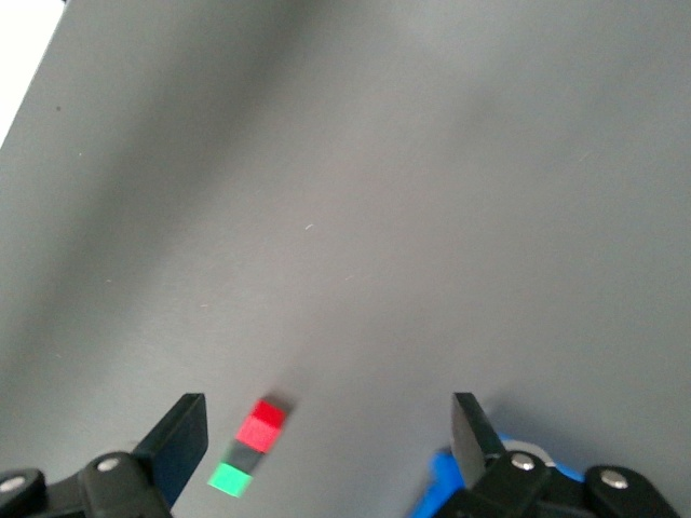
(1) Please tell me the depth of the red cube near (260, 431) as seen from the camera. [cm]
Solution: 47.0 cm.
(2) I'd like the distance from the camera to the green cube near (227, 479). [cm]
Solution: 48.5 cm.
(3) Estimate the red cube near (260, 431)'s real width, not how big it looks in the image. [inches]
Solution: 1.6 in.
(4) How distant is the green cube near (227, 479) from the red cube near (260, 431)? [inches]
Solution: 3.1 in.
